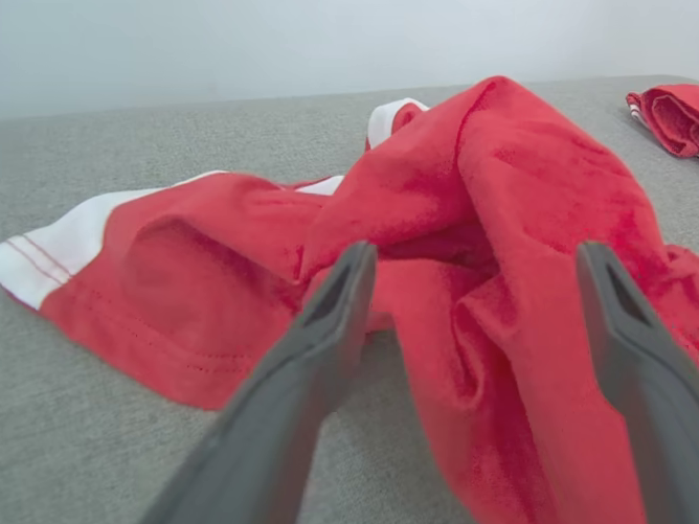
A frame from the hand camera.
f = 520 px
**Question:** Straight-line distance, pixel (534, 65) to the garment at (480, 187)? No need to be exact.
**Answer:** Looks like 54 centimetres.

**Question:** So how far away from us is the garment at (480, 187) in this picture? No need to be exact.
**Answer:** Depth: 15 centimetres.

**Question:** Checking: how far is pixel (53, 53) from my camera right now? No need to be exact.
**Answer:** Close to 42 centimetres.

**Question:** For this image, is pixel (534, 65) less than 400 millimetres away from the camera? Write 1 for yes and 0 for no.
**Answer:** 0

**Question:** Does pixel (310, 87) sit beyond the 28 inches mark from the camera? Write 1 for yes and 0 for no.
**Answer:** 0

